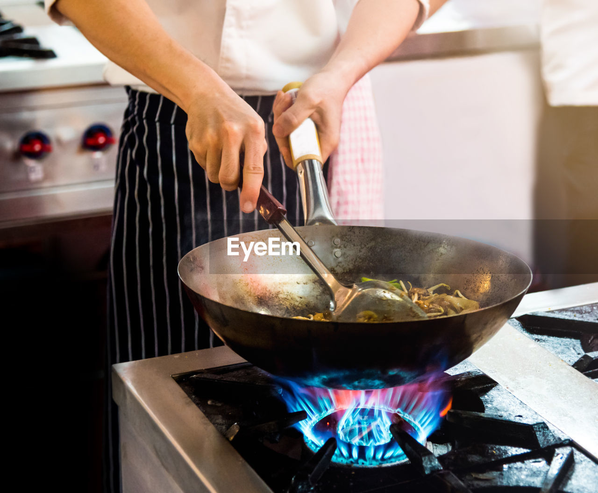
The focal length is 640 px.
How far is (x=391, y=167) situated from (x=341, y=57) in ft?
3.92

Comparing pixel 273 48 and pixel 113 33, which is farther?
pixel 273 48

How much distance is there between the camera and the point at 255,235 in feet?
3.01

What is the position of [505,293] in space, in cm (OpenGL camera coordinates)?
(26, -6, -82)

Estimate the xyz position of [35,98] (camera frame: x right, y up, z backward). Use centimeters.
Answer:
(-69, 39, -167)

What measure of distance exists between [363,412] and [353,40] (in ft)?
2.28

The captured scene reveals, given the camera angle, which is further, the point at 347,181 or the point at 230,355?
the point at 347,181

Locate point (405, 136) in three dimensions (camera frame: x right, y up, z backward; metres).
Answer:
(0.37, 0.39, -2.25)

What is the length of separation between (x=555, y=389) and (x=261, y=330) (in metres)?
0.39

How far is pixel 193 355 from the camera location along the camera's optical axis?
2.89 feet

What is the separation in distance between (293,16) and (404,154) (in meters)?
1.10

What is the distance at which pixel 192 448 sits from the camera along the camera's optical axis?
67 cm

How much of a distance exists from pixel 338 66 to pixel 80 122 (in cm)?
95

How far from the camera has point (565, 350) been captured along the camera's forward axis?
899mm

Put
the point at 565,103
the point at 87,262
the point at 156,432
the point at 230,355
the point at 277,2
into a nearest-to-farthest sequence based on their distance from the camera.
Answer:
the point at 156,432
the point at 230,355
the point at 277,2
the point at 87,262
the point at 565,103

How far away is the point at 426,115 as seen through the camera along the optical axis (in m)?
2.25

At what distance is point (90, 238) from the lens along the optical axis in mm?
1741

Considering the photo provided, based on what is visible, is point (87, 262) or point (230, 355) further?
point (87, 262)

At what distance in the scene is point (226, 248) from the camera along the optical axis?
2.96 ft

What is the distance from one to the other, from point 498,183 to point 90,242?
1.48 meters

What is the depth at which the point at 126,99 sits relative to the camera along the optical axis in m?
1.80

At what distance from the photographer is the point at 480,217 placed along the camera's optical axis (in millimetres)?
2420

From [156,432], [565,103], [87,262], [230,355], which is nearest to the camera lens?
[156,432]
